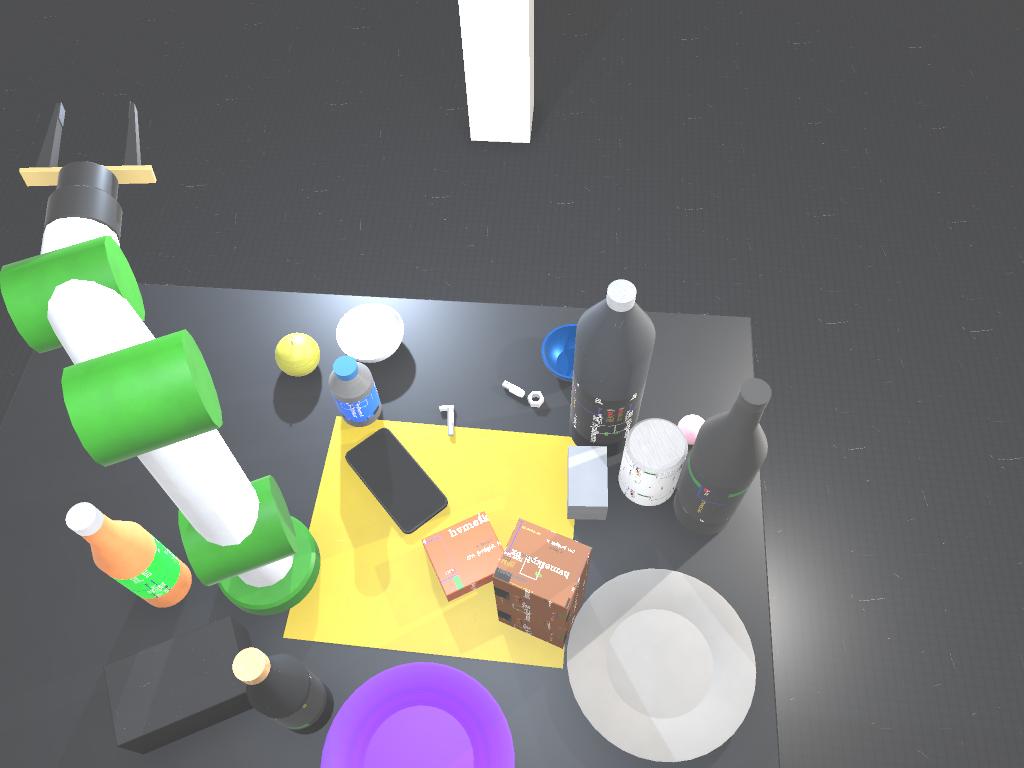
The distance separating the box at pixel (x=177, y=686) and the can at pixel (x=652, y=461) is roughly 585 mm.
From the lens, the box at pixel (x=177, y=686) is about 923 mm away.
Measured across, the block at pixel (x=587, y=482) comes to 50 mm.
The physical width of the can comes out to 69 mm.
